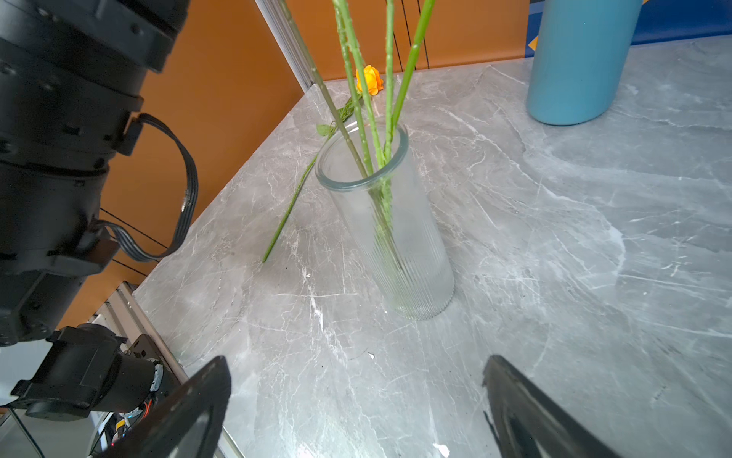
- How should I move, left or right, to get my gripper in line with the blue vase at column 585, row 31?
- Right
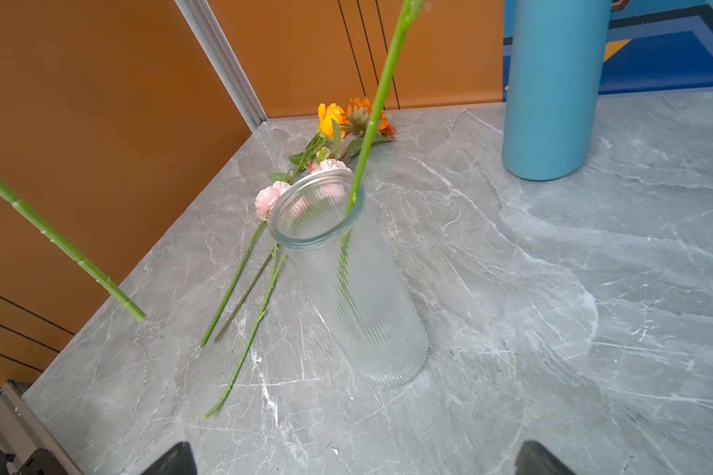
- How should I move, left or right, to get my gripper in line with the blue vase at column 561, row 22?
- Right
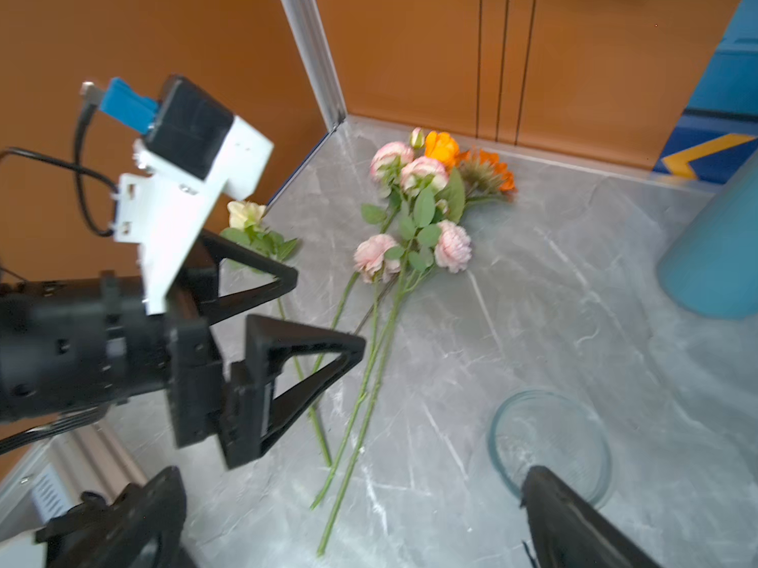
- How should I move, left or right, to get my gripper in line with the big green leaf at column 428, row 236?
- Right
